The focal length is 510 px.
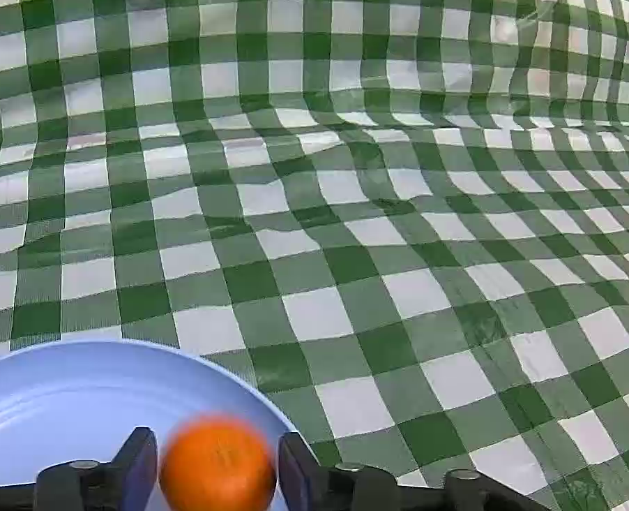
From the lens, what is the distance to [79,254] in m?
0.298

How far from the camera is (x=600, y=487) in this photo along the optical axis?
21.7 centimetres

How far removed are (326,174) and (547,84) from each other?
345 millimetres

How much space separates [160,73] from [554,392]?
15.41 inches

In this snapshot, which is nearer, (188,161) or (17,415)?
(17,415)

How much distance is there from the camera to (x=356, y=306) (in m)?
0.291

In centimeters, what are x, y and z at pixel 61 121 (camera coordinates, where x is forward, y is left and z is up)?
(41.5, 21.7, 12.5)

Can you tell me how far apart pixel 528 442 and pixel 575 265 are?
16.8cm

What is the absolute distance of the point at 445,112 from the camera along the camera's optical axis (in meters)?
0.522

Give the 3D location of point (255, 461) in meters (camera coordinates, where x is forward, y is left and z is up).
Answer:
(0.121, 0.014, -0.050)

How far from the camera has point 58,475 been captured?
0.080 meters

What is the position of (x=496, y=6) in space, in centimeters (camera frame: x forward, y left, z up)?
(49.3, -20.4, 26.7)

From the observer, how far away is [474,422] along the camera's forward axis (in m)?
0.244

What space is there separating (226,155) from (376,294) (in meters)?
0.170

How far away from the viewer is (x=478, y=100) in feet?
1.745

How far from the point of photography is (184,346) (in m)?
0.254

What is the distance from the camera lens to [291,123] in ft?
1.469

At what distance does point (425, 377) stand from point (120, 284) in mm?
175

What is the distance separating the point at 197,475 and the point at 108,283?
19.4 centimetres

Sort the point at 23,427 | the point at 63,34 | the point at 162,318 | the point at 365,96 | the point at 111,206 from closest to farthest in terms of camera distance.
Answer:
the point at 23,427 → the point at 162,318 → the point at 111,206 → the point at 63,34 → the point at 365,96

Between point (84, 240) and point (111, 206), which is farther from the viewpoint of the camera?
point (111, 206)

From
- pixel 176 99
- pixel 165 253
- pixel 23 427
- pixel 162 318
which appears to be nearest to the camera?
pixel 23 427
